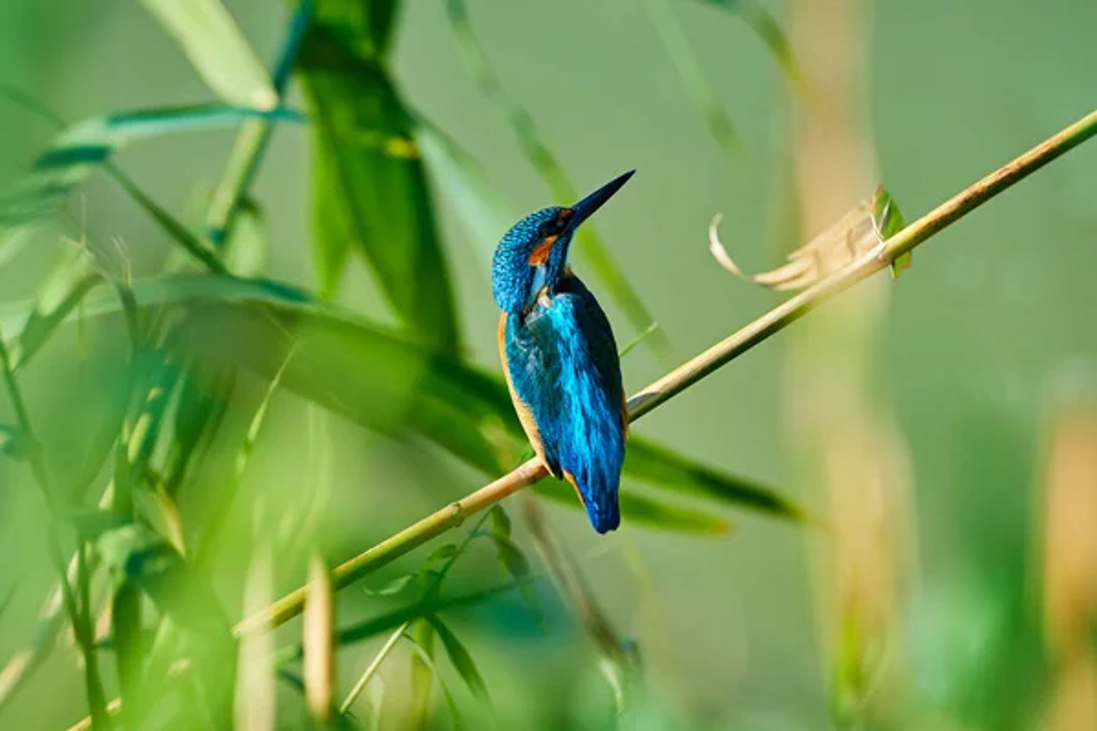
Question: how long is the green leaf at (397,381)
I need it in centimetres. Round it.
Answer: 30

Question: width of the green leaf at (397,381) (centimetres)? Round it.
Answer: 4

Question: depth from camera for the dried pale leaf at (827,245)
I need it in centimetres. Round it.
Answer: 73

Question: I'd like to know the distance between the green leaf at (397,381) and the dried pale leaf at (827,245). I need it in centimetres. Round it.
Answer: 18

